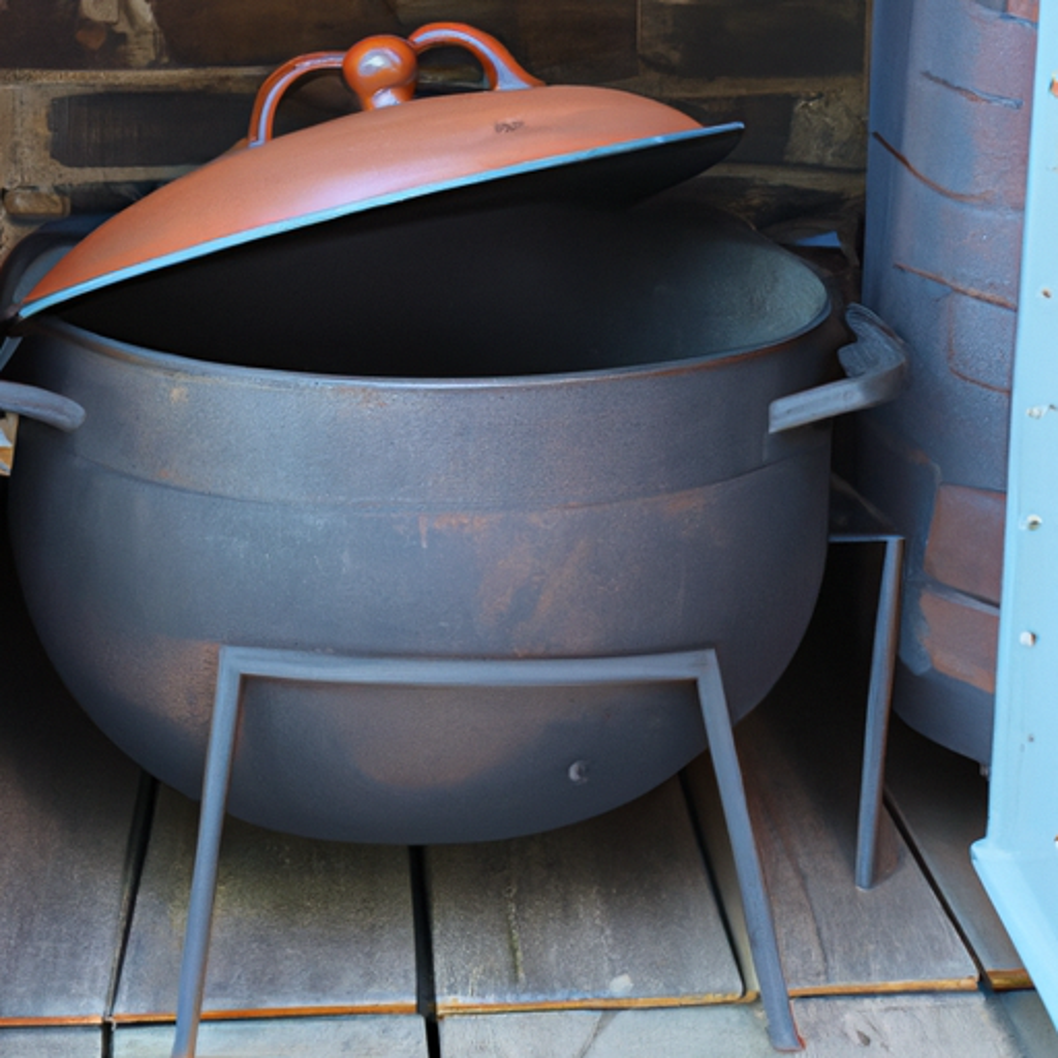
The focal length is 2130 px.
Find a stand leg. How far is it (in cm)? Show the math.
Position in the image: (749, 858)
Edge pixels: (707, 656), (786, 1048)
Apparent span = √((786 - 707)² + (1048 - 656)²) = 400 px
Real span ≈ 21.2 cm
Distance = focal length × real span / apparent span = 2130 × 21.2 / 400 = 112.9 cm
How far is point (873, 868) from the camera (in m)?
1.252
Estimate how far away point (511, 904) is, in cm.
123.4
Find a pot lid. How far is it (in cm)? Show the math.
Position in the image: (391, 160)
Edge pixels: (32, 290), (738, 129)
Apparent span = √((738 - 32)² + (290 - 129)²) = 724 px
Real span ≈ 36.9 cm
Distance = focal length × real span / apparent span = 2130 × 36.9 / 724 = 108.6 cm
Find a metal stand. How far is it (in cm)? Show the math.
Position in the image: (877, 707)
Edge pixels: (868, 885), (885, 534)
Apparent span = √((885 - 868)² + (885 - 534)²) = 351 px
Real span ≈ 20.3 cm
Distance = focal length × real span / apparent span = 2130 × 20.3 / 351 = 123.2 cm
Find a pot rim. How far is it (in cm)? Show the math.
Position in the image: (399, 381)
Edge pixels: (27, 331), (821, 325)
Apparent span = √((821 - 27)² + (331 - 325)²) = 794 px
Real span ≈ 40.2 cm
Distance = focal length × real span / apparent span = 2130 × 40.2 / 794 = 107.8 cm
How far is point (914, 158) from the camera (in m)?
1.224
